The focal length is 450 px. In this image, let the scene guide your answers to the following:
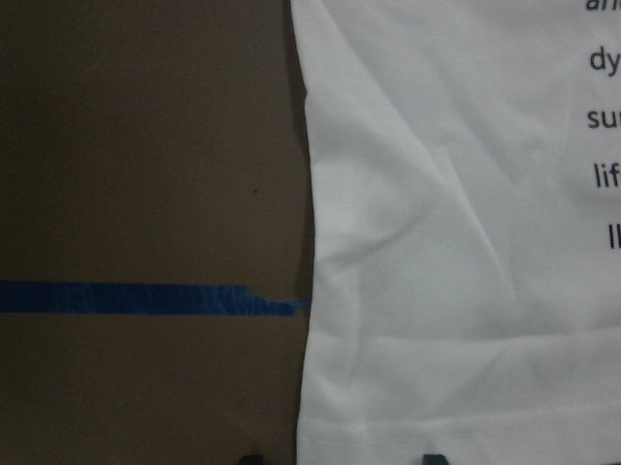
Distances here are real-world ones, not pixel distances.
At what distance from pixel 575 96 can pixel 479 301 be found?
0.272ft

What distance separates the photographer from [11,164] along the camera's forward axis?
0.146m

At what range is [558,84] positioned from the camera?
0.163m

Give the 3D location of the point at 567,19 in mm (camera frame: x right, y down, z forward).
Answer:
(94, -79, 165)

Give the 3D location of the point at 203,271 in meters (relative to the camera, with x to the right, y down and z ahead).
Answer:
(-0.036, 0.012, 0.149)

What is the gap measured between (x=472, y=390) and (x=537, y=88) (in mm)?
110

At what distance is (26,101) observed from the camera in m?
0.147

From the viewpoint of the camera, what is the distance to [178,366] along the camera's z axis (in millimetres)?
147

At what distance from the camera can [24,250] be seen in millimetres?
145

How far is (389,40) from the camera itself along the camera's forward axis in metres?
0.158

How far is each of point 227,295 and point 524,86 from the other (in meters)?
0.128

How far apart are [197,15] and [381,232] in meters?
0.098

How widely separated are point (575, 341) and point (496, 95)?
9.1 cm

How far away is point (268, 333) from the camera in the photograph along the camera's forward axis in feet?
0.492

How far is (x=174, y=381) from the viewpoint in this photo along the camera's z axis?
0.146m

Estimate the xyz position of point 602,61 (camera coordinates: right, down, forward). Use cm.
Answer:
(10.7, -6.4, 16.5)

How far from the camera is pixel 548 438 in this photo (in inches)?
6.15

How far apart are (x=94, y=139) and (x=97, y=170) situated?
0.011 meters
